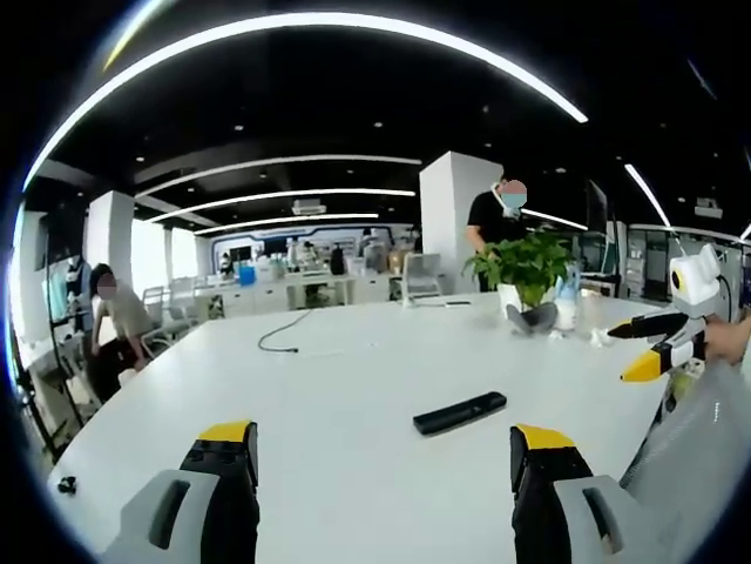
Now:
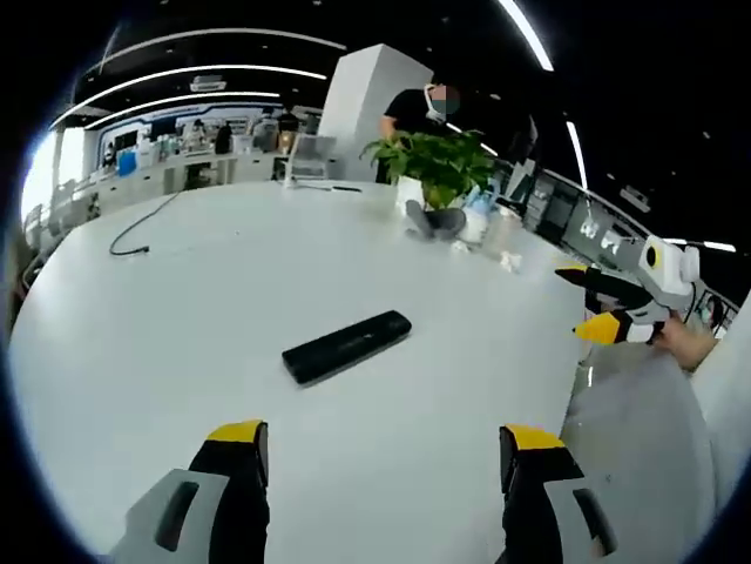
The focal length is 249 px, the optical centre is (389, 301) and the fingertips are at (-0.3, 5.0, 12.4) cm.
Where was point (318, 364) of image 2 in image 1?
[439, 424]
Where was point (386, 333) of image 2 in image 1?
[489, 405]
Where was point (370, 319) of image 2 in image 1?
[477, 397]
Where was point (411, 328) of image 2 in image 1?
[506, 402]
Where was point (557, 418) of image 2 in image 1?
[626, 460]
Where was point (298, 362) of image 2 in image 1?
[425, 423]
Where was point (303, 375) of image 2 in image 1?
[427, 430]
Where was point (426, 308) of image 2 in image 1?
[522, 388]
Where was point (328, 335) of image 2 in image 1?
[446, 408]
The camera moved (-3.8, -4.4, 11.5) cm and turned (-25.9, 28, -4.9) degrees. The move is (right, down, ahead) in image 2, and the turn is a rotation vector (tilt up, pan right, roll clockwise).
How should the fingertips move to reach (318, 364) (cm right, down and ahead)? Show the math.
Match in image 1: (439, 424)
Lens distortion: too large to triangulate
Estimated depth ≈ 21.7 cm
Right of the camera ≈ -6.5 cm
Down from the camera ≈ 5.8 cm
Offset = (right, down, depth) − fingertips = (-6.5, 5.8, 21.7) − (-0.3, 5.0, 12.4) = (-6.2, 0.8, 9.3) cm
Between the fingers? no
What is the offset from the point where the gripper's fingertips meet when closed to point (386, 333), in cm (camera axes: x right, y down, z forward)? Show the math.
Match in image 1: (489, 405)
Lens distortion: too large to triangulate
Estimated depth ≈ 27.3 cm
Right of the camera = (x − centre x) × depth ÷ focal length = (386 − 389) × 27.3 ÷ 249 = -0.3 cm
Down from the camera = (y − centre y) × depth ÷ focal length = (333 − 301) × 27.3 ÷ 249 = 3.5 cm
Offset = (right, down, depth) − fingertips = (-0.3, 3.5, 27.3) − (-0.3, 5.0, 12.4) = (0.0, -1.5, 14.9) cm
Between the fingers? no
